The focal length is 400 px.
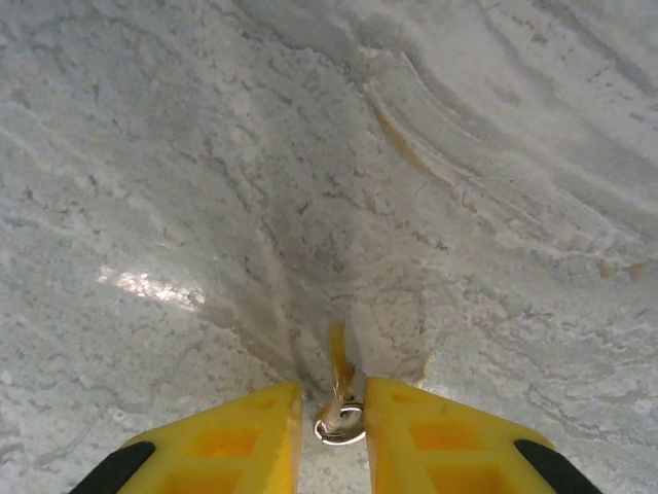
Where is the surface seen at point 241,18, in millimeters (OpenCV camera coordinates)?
(-17, -45, 78)

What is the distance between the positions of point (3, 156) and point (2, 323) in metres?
0.038

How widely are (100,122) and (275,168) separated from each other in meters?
0.037

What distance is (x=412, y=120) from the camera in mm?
84

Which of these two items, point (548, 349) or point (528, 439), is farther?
point (548, 349)

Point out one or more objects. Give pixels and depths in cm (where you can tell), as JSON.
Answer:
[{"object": "silver ring", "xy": [341, 424]}, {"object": "key", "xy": [338, 362], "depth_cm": 9.7}]

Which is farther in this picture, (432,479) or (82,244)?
(82,244)

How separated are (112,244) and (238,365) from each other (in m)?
0.040

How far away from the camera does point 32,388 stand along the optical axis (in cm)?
9.6

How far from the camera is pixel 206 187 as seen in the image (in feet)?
0.281

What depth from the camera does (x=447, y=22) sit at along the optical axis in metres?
0.079

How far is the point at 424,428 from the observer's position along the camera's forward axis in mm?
71

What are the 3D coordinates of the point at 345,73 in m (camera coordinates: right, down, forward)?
(0.003, -0.035, 0.081)

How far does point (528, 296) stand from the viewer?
9.5 cm

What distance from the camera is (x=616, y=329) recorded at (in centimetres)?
9.8

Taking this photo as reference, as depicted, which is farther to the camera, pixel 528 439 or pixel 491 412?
pixel 491 412

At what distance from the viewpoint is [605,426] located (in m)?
0.105
